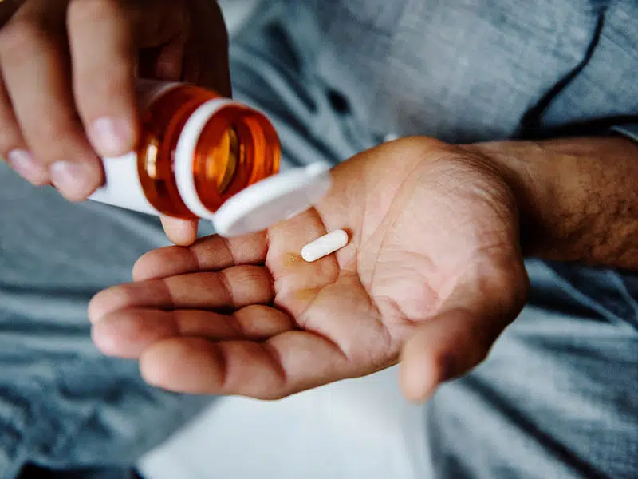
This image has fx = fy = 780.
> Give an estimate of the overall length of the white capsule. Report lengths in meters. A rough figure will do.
0.02
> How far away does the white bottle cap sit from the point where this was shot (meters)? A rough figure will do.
0.25
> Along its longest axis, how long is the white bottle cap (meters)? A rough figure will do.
0.04
